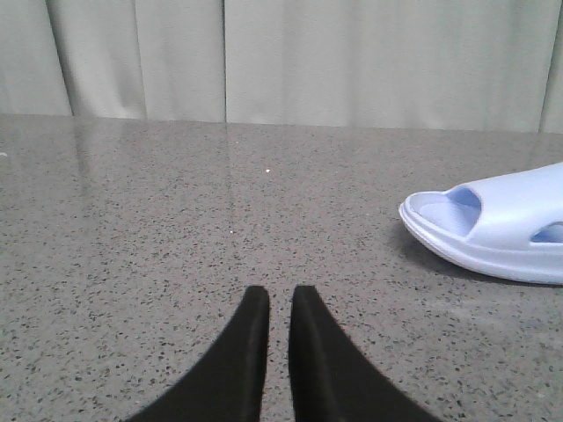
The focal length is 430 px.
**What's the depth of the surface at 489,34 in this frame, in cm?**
about 56.5 cm

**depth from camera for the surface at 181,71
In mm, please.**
about 617 mm

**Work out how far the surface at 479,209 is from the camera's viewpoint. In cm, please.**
about 30.3 cm

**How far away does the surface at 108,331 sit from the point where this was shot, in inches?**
about 9.2 in

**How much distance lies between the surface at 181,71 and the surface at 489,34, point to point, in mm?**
about 415 mm

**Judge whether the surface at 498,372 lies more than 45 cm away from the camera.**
no

